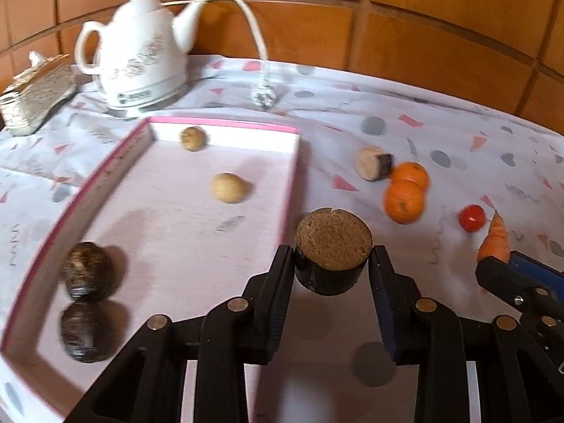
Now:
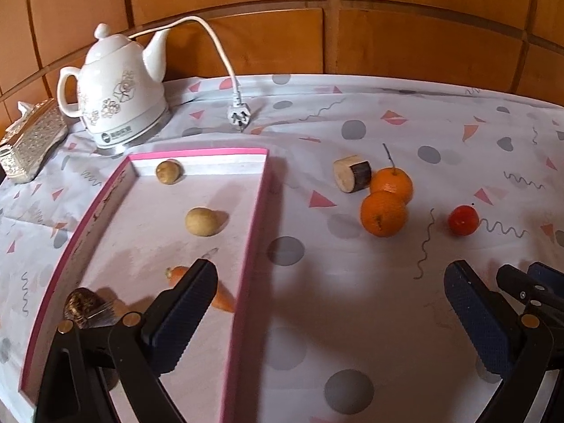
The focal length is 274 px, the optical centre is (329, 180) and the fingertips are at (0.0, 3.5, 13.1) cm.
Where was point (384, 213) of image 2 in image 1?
[409, 199]
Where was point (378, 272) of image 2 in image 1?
[399, 254]
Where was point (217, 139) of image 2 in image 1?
[242, 115]
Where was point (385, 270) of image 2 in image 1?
[405, 253]
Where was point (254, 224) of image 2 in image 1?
[285, 198]
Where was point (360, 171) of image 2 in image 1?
[384, 161]
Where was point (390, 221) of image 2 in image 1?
[413, 207]
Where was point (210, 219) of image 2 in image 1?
[238, 186]
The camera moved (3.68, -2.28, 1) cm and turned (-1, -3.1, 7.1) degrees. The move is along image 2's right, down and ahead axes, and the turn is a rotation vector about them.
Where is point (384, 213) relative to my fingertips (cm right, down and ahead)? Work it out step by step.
Match in image 1: (409, 199)
Lens distortion: small
Corrected for the turn = (409, 199) rotated by (1, 3.1, -7.1) degrees = (427, 183)
Disparity in x = 427 - 384 = 43 px
Pixels from centre = 427 - 329 = 98 px
Depth = (focal length × move right - pixels from centre × move ahead) / disparity = (274 × 3.68 - 98 × 1) / 43 = (1008.32 - 98) / 43 = 910.32 / 43 = 21.2 cm
Right of the camera = (x - centre x) × depth / focal length = (384 - 329) × 21.2 / 274 = 4.3 cm
Down from the camera = (y - centre y) × depth / focal length = (213 - 180) × 21.2 / 274 = 2.6 cm
Offset = (right, down, depth) - fingertips = (4.3, 2.6, 21.2) - (0.0, 3.5, 13.1) = (4.3, -0.9, 8.1) cm
Between the fingers? no
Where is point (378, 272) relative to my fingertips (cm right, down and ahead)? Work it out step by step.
Match in image 1: (399, 254)
Lens distortion: small
Corrected for the turn = (399, 254) rotated by (1, 3.1, -7.1) degrees = (423, 240)
Disparity in x = 423 - 378 = 45 px
Pixels from centre = 423 - 329 = 94 px
Depth = (focal length × move right - pixels from centre × move ahead) / disparity = (274 × 3.68 - 94 × 1) / 45 = (1008.32 - 94) / 45 = 914.32 / 45 = 20.3 cm
Right of the camera ≈ 3.8 cm
Down from the camera ≈ 7.2 cm
Offset = (right, down, depth) - fingertips = (3.8, 7.2, 20.3) - (0.0, 3.5, 13.1) = (3.8, 3.7, 7.2) cm
Between the fingers? no
